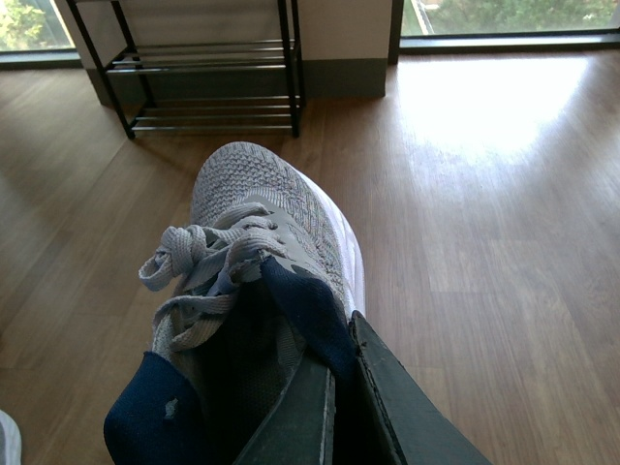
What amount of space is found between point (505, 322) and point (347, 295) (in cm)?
62.2

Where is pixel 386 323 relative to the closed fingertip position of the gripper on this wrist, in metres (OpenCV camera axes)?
(0.121, 0.123, 0.552)

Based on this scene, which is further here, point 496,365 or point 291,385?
point 496,365

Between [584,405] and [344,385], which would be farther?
[584,405]

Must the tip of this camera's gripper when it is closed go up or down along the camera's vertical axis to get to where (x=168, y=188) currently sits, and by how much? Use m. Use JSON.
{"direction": "up", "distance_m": 0.146}

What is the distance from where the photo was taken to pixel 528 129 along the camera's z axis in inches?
42.66

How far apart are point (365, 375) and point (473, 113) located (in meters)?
1.25

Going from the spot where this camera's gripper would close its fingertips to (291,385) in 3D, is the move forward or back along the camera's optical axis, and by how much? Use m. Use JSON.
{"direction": "back", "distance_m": 0.031}

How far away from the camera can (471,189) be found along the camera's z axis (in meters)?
0.89

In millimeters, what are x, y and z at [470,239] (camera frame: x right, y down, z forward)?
(325, 6, 779)

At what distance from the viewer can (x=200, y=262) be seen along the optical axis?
11.7 cm

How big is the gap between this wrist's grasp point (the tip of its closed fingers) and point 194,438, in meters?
0.05

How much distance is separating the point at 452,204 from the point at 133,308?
2.282 ft

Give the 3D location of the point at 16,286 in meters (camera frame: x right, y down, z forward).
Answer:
(-0.596, 0.101, 0.778)

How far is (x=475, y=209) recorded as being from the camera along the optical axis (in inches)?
33.20

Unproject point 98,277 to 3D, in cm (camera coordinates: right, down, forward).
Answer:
(-42.9, 8.3, 77.8)

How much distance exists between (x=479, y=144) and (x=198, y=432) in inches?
43.00

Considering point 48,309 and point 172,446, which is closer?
point 172,446

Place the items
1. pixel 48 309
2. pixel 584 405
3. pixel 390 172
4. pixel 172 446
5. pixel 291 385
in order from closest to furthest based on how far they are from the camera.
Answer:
1. pixel 291 385
2. pixel 172 446
3. pixel 584 405
4. pixel 48 309
5. pixel 390 172

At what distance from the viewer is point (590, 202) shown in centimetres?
84.5

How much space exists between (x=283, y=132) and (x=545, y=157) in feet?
2.32

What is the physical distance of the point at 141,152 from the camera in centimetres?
111.8

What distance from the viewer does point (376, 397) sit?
0.223 feet

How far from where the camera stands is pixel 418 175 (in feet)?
3.09

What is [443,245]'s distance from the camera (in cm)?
77.3

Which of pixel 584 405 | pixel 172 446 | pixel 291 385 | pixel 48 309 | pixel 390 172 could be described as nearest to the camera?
pixel 291 385

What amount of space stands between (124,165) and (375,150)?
0.69 metres
